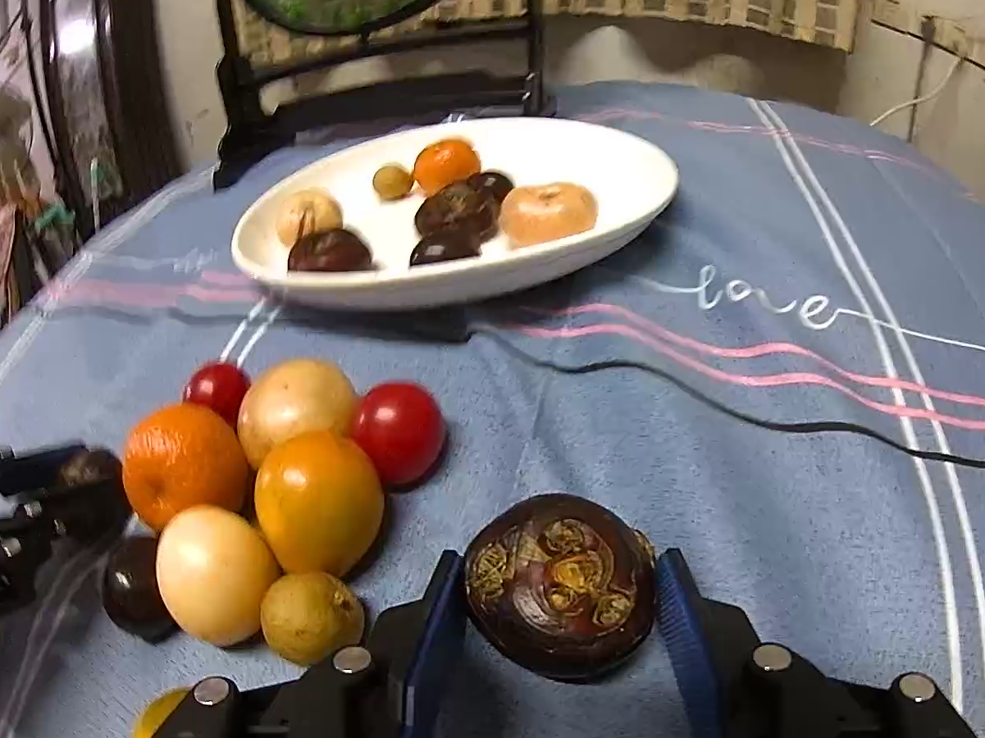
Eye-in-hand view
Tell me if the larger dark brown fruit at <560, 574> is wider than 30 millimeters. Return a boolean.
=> True
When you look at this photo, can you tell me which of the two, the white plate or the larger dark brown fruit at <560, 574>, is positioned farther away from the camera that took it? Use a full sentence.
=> Of the two, the white plate and the larger dark brown fruit at <560, 574>, the farther is the white plate.
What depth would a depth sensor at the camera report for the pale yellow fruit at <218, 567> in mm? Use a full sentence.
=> As far as I can tell, the pale yellow fruit at <218, 567> is 103 millimeters from the camera.
